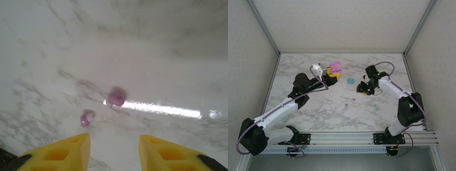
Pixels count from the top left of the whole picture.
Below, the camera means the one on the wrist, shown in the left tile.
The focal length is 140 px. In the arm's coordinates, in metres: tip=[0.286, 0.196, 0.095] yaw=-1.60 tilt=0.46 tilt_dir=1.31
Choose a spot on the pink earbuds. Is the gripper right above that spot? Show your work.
Pink earbuds: pixel (116, 98)
Spot straight below the gripper: (146, 94)
Offset right in the image ~ -0.033 m
Offset up in the image ~ -0.007 m
Image right, in the arm's axes = (cos(yaw), sin(yaw)) = (cos(-1.60), sin(-1.60)) = (-0.029, -1.000)
Image up, in the arm's axes = (-sin(yaw), cos(yaw)) = (1.000, -0.029)
Move = offset right * image right + offset up * image up = -0.033 * (-0.029, -1.000) + (-0.007) * (1.000, -0.029) = (-0.006, 0.033) m
Target = tip + move = (0.286, 0.196) + (-0.006, 0.033) = (0.280, 0.229) m
Length of the move = sqrt((-0.006)**2 + 0.033**2) = 0.034 m
Lined up (within 0.02 m)? 0.034 >= 0.02, so no
